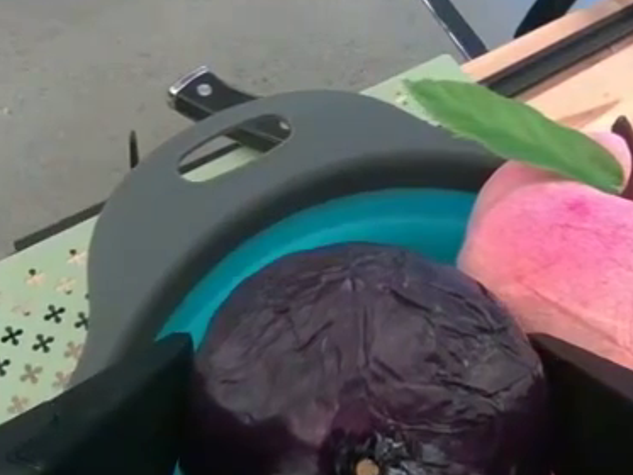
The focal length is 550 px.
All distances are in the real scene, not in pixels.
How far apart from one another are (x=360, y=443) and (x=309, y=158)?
8.7cm

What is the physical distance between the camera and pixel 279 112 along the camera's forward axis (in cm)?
15.2

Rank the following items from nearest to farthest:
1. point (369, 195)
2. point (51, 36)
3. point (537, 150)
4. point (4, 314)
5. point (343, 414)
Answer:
point (343, 414) < point (537, 150) < point (369, 195) < point (4, 314) < point (51, 36)

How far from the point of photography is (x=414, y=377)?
0.078m

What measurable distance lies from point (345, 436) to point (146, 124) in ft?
4.114

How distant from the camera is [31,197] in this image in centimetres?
113.1

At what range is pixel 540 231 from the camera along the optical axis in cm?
11.7

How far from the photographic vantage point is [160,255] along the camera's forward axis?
0.134 m

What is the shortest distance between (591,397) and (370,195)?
8.6 centimetres

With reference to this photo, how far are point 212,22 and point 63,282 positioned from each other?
1297 mm

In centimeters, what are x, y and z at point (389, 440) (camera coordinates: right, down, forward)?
(1.0, 2.8, 7.6)

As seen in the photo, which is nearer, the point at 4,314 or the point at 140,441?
the point at 140,441

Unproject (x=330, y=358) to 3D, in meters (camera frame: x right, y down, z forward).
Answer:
(0.002, 0.018, 0.080)

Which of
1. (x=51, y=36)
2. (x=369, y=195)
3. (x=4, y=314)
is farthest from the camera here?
(x=51, y=36)

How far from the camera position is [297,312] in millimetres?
86

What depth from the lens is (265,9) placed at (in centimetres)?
141.6

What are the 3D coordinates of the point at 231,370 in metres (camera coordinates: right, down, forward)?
(-0.013, 0.021, 0.084)

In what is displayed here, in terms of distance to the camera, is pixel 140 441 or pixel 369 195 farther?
pixel 369 195

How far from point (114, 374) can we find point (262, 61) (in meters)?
1.348

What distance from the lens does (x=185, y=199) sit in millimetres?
138

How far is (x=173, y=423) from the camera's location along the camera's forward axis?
0.297ft

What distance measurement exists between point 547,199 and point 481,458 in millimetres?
65
